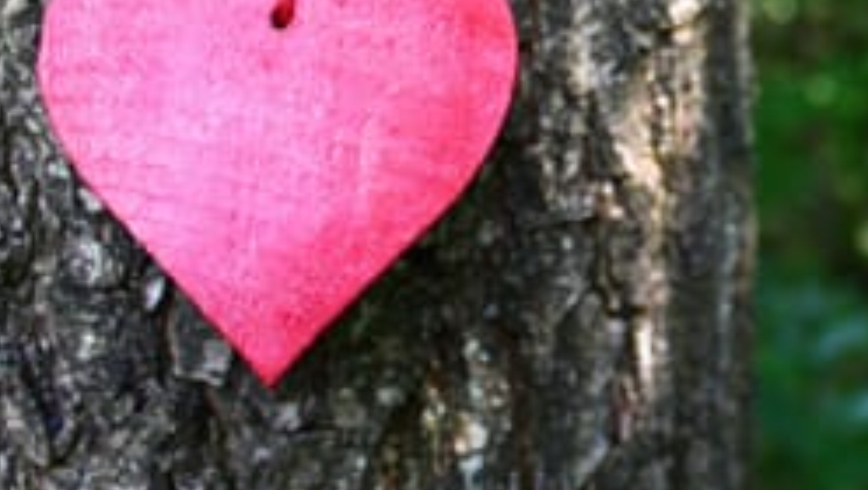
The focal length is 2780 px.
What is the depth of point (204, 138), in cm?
47.4
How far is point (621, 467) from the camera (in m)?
0.540
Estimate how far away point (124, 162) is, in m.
0.471
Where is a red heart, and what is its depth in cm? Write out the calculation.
Pixel: (274, 110)
Endpoints: (47, 99), (502, 120)
Size in the image = √((502 − 47)² + (120 − 99)²) = 455 px
Physical size ≈ 7.8 cm
Depth = focal length × physical size ÷ size in the image = 2780 × 7.8 ÷ 455 = 47.7 cm
